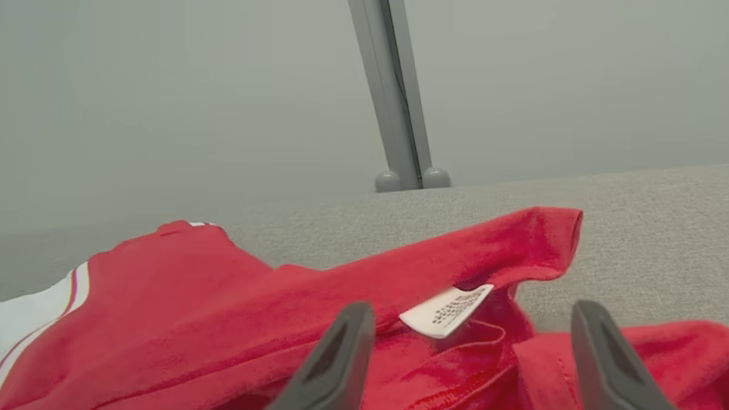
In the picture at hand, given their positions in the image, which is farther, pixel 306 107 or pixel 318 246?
pixel 306 107

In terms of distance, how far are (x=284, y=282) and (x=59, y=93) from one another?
743mm

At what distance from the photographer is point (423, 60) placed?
25.69 inches

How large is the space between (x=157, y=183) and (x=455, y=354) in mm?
778

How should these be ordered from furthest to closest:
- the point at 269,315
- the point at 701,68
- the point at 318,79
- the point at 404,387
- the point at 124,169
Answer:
1. the point at 124,169
2. the point at 318,79
3. the point at 701,68
4. the point at 269,315
5. the point at 404,387

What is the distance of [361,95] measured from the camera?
2.300 ft

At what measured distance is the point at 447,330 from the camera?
0.16m

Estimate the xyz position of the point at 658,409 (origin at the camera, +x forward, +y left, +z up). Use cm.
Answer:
(6.5, -4.5, -3.1)

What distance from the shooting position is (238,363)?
0.18 m

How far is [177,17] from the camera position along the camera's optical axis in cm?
70.6

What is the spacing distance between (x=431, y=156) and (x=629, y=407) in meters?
0.66

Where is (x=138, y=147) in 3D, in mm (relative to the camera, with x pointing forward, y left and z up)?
(821, 330, 81)

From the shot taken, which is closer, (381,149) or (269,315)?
(269,315)

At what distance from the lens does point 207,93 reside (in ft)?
2.46

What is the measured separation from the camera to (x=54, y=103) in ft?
2.67

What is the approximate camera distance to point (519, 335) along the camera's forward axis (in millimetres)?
158

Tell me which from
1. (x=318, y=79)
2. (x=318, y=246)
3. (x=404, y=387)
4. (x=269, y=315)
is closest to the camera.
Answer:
(x=404, y=387)

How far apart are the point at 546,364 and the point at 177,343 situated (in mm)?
134

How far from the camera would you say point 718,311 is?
20.3 centimetres

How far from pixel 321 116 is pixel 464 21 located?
0.23 meters

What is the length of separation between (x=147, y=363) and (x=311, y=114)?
571mm

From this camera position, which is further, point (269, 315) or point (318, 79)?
point (318, 79)

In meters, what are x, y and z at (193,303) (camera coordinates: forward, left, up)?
(0.267, 0.086, -0.051)
